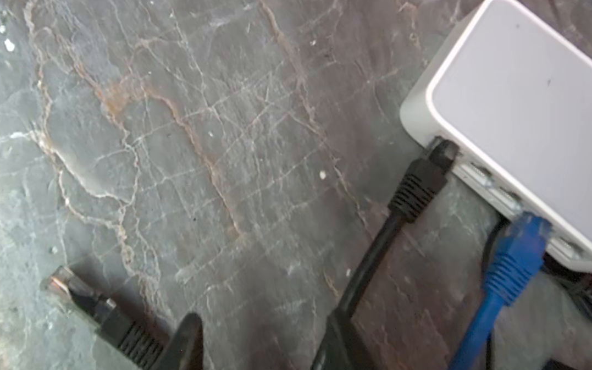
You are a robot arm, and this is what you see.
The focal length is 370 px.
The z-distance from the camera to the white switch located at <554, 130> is 16 centimetres.
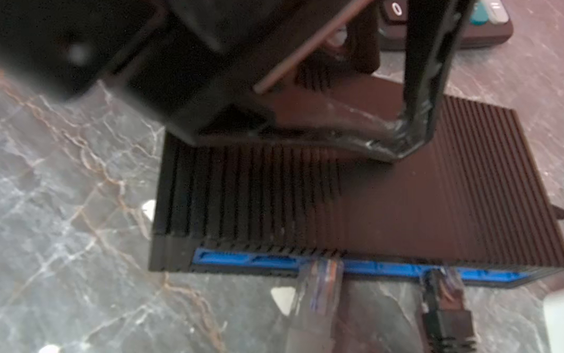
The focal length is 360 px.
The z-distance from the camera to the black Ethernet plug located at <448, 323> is 10 centimetres.
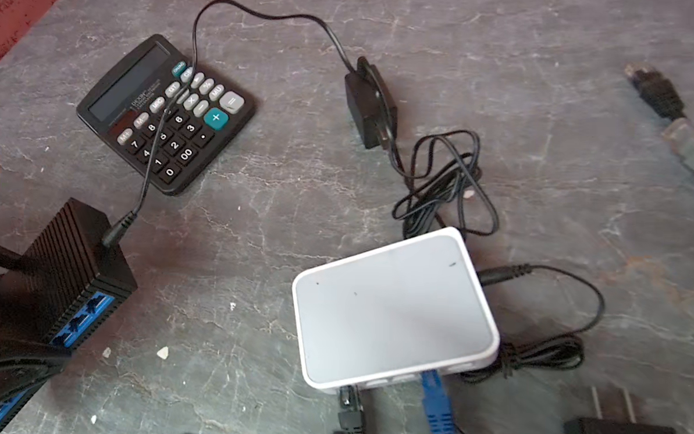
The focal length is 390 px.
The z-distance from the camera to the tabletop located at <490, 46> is 37 centimetres.
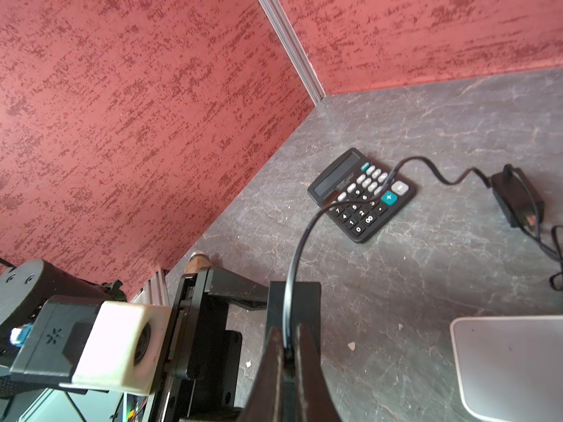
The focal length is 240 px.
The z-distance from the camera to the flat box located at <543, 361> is 17 centimetres.
